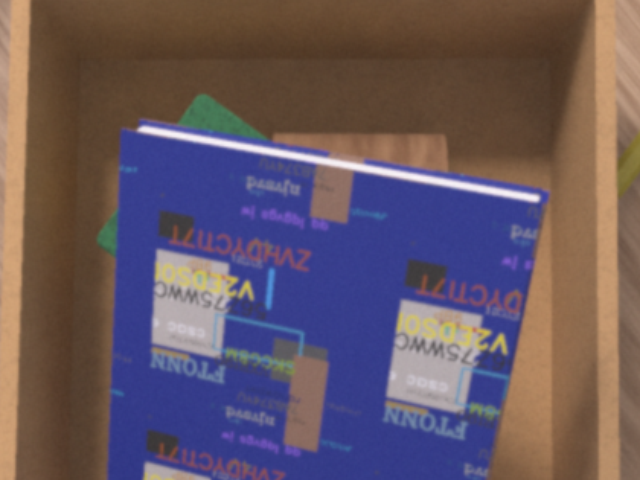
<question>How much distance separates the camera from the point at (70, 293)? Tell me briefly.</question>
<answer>I'd estimate 414 millimeters.</answer>
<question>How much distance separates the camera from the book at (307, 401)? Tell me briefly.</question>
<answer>I'd estimate 319 millimeters.</answer>
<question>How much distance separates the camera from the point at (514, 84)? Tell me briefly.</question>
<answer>I'd estimate 427 millimeters.</answer>
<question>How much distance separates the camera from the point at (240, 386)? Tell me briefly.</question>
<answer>I'd estimate 323 millimeters.</answer>
